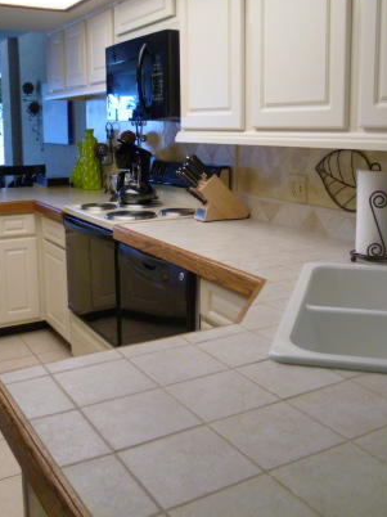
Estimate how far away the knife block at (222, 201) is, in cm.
296.2
